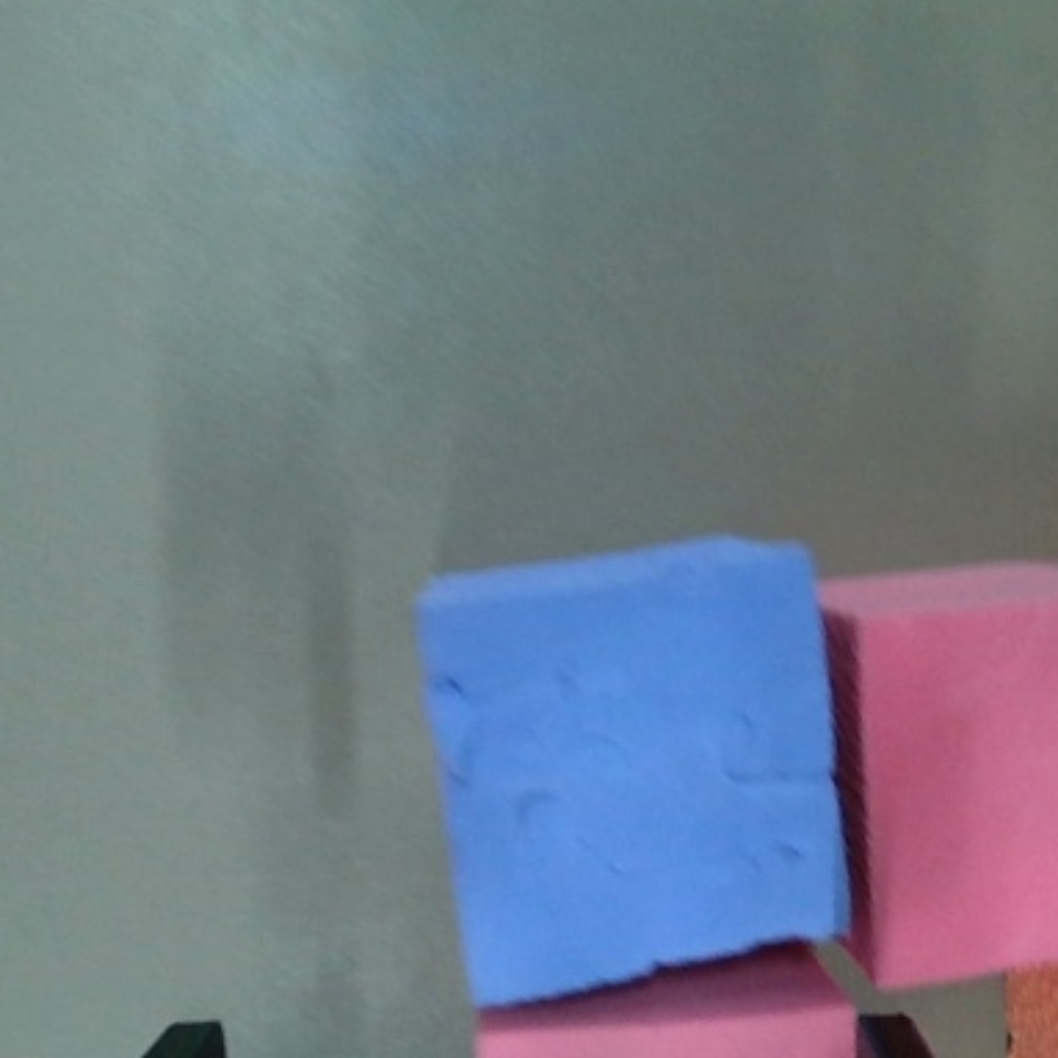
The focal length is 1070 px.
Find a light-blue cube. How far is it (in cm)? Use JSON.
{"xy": [628, 703], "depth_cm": 15.1}
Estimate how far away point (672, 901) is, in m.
0.16
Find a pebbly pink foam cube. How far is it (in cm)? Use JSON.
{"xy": [1028, 711], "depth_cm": 15.9}
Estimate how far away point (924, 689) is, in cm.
15.7
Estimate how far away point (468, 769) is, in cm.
15.0
